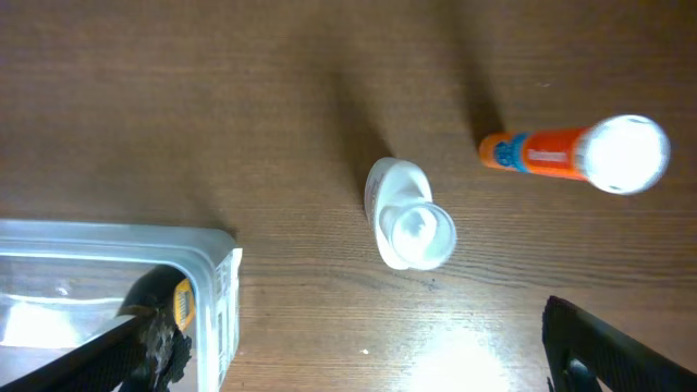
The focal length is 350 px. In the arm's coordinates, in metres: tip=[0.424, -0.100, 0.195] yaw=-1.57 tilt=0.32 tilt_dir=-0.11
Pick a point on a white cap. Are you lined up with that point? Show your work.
White cap: at (625, 151)
Where the gripper would land: (338, 210)
Gap right in the picture ≈ 0.125 m
Gap up in the picture ≈ 0.047 m
Picture right, in the arm's axes = (cos(yaw), sin(yaw)) = (cos(-1.57), sin(-1.57)) = (0.001, -1.000)
Picture up, in the arm's axes = (-sin(yaw), cos(yaw)) = (1.000, 0.001)
Move = gap right × picture right + gap up × picture up = 0.125 × (0.001, -1.000) + 0.047 × (1.000, 0.001) = (0.047, -0.125) m
New position = tip + move = (0.424, -0.100) + (0.047, -0.125) = (0.471, -0.225) m
Length of the move = √(0.047² + (-0.125)²) = 0.134 m
Lined up (within 0.02 m)? 0.134 ≥ 0.02, so no
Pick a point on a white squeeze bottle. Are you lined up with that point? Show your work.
White squeeze bottle: at (412, 224)
Where the gripper would land: (338, 210)
Gap right in the picture ≈ 0.031 m
Gap up in the picture ≈ 0.015 m (measured parallel to the ground, though from here the point appears below the landing spot)
Picture right, in the arm's axes = (cos(yaw), sin(yaw)) = (cos(-1.57), sin(-1.57)) = (0.001, -1.000)
Picture up, in the arm's axes = (-sin(yaw), cos(yaw)) = (1.000, 0.001)
Move = gap right × picture right + gap up × picture up = 0.031 × (0.001, -1.000) + 0.015 × (1.000, 0.001) = (0.015, -0.031) m
New position = tip + move = (0.424, -0.100) + (0.015, -0.031) = (0.439, -0.131) m
Length of the move = √(0.015² + (-0.031)²) = 0.034 m
Lined up (within 0.02 m)? 0.034 ≥ 0.02, so no
